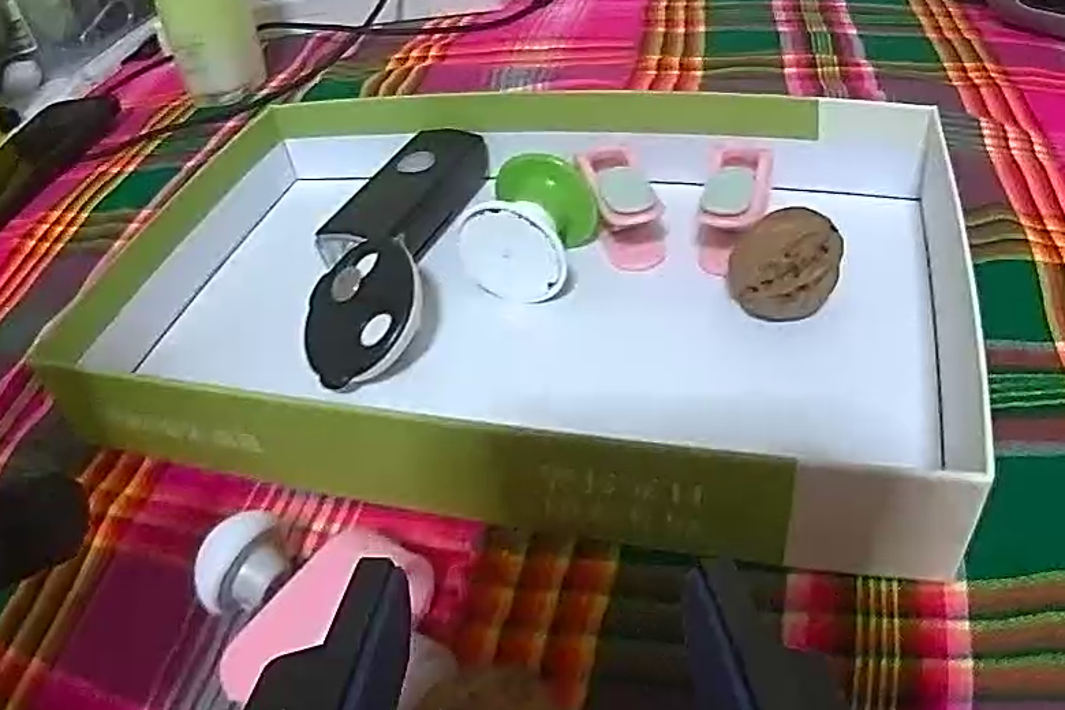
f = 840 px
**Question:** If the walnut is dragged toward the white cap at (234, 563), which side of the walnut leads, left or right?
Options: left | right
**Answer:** left

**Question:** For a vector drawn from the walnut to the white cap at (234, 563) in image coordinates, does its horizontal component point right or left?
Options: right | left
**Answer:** left

